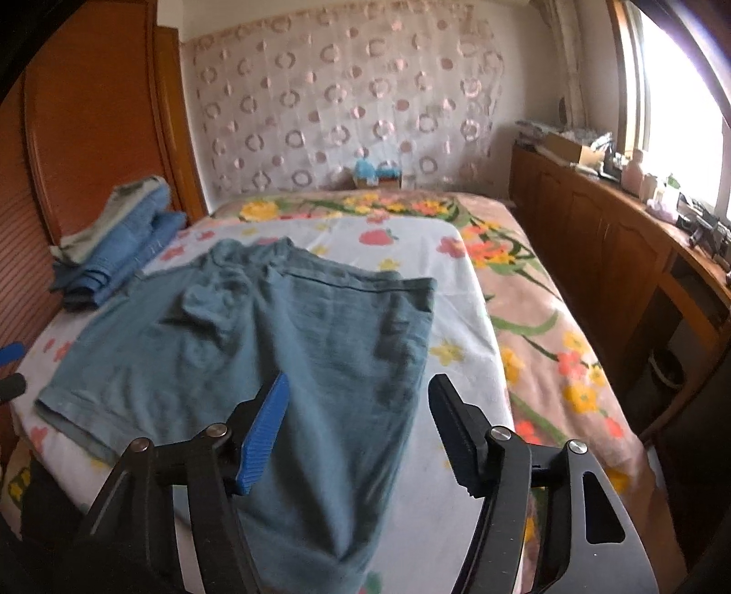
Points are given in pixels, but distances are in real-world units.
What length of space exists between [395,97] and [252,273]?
1863mm

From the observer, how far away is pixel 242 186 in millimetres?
2005

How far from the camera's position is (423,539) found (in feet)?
0.346

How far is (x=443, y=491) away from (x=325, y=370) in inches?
4.63

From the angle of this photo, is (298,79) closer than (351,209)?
No

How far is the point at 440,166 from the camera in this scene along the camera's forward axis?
1.778 m

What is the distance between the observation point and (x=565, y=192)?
1.116 m

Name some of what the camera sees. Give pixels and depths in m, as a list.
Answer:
- pants [255, 338]: 0.225 m

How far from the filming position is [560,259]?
4.095 ft

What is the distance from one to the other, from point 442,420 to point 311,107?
2.094m

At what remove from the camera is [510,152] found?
1631mm

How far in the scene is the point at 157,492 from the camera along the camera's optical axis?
0.047 metres

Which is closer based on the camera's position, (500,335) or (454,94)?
(500,335)

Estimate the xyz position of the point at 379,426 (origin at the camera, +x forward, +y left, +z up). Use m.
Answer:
(0.160, -0.013, -0.076)

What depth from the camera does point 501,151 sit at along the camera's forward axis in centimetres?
163.8

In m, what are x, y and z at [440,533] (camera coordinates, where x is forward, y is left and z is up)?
(0.106, -0.043, -0.121)

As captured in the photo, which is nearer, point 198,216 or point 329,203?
point 329,203

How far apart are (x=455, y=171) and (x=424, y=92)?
0.623 meters
